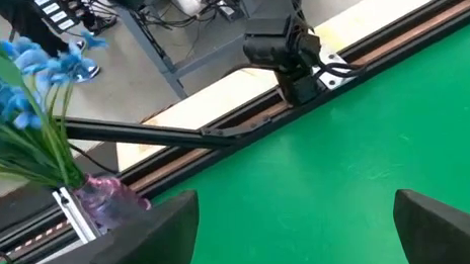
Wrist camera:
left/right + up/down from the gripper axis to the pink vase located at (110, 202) left 8.6 inches, down 6.5 inches
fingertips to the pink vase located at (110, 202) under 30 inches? yes
